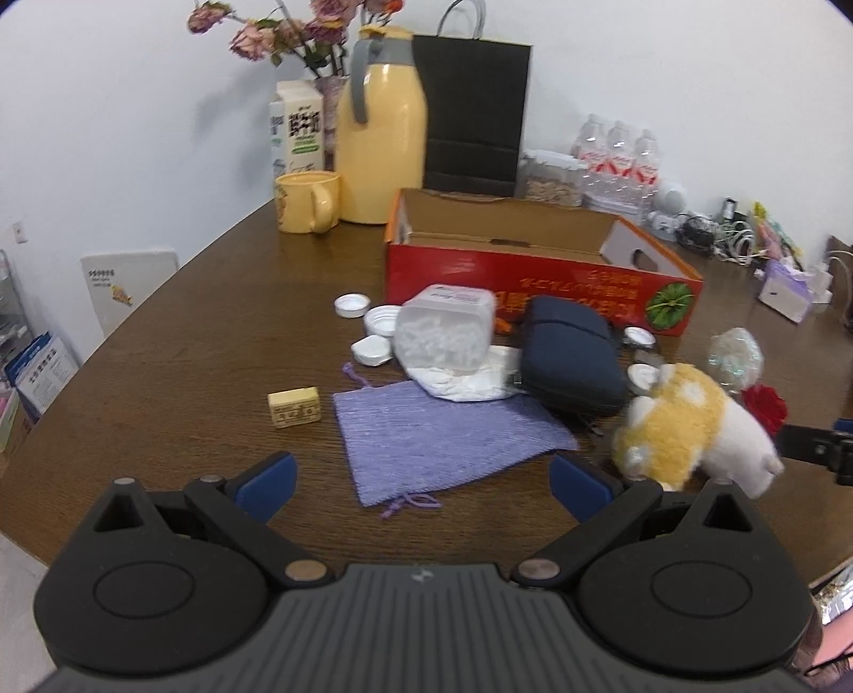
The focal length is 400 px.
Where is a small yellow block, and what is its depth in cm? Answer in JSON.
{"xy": [295, 408], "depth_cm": 24.0}
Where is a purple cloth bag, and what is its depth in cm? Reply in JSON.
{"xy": [437, 432], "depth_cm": 24.3}
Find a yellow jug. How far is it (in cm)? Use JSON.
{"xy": [384, 128], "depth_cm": 49.9}
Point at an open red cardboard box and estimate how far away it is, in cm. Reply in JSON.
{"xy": [539, 283], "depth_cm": 34.3}
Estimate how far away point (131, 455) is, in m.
0.209
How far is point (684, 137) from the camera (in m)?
0.653
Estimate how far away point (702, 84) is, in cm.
56.6
